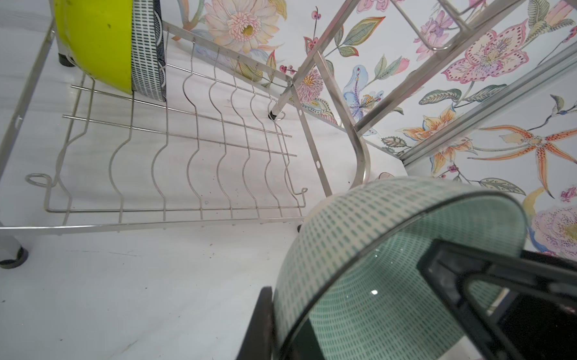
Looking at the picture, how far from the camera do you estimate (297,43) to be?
0.47 metres

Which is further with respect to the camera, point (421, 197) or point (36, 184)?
point (36, 184)

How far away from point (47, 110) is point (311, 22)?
44.0 cm

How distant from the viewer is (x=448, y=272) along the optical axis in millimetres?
86

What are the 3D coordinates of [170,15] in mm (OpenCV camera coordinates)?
(-221, -287, 394)

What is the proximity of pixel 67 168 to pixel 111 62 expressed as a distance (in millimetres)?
116

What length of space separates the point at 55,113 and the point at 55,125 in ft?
0.05

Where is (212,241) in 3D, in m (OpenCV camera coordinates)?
(-0.094, 0.071, 0.264)

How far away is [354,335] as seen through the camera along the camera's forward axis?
0.12m

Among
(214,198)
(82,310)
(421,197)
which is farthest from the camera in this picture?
(214,198)

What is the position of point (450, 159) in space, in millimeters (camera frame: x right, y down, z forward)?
(499, -60, 691)

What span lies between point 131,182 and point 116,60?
120 mm

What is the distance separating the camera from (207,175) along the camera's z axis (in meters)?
0.30

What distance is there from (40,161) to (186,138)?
0.486 feet

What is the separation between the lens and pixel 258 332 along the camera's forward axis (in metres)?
0.07

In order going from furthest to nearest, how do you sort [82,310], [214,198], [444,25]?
[444,25] > [214,198] > [82,310]

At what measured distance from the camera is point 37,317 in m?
0.16

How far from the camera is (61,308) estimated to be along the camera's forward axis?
0.558 feet

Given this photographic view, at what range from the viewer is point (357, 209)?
0.07m

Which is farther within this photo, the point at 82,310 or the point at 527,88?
the point at 527,88

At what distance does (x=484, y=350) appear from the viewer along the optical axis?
3.06 inches

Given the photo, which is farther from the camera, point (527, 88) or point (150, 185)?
point (527, 88)

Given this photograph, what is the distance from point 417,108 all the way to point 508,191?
0.29m
